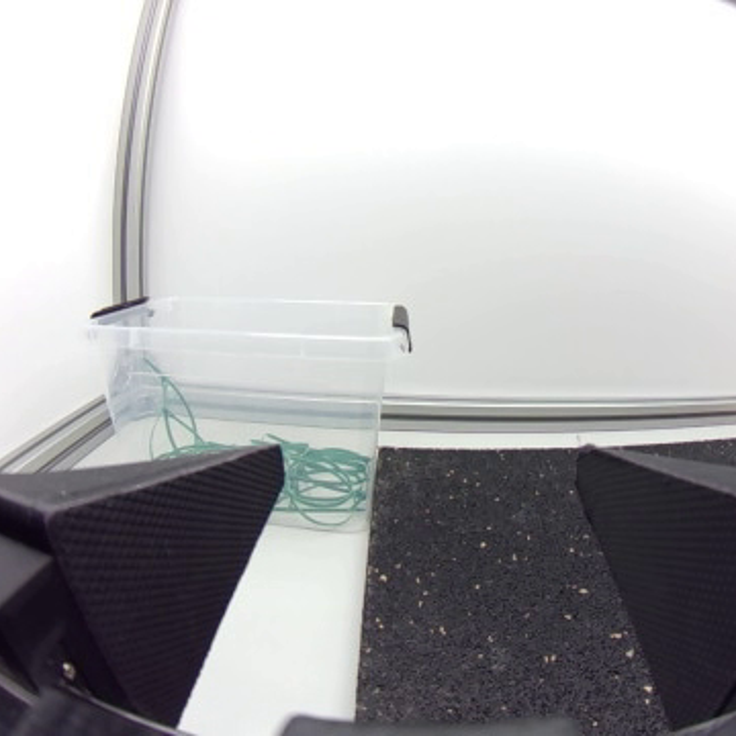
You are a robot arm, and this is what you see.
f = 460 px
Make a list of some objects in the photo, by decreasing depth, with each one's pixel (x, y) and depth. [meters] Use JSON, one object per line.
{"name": "green cable", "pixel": [317, 479], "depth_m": 0.356}
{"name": "clear plastic bin", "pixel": [185, 375], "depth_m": 0.322}

